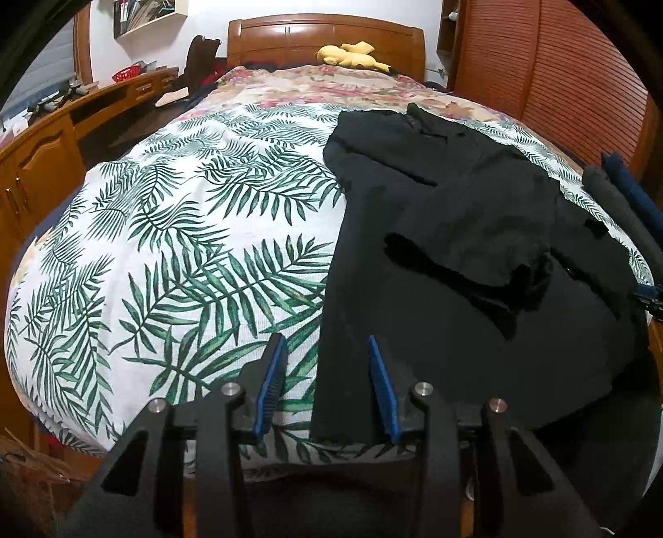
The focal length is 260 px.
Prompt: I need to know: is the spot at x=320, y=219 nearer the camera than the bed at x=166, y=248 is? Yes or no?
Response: No.

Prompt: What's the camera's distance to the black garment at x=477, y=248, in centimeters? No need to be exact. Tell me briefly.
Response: The black garment at x=477, y=248 appears at a camera distance of 15 cm.

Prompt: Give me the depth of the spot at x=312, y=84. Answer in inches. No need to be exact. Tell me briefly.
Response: From the lens, the spot at x=312, y=84 is about 38 in away.

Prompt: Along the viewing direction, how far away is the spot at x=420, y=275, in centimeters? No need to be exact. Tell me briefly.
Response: The camera is separated from the spot at x=420, y=275 by 15 cm.

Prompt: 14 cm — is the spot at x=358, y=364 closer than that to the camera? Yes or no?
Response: Yes.

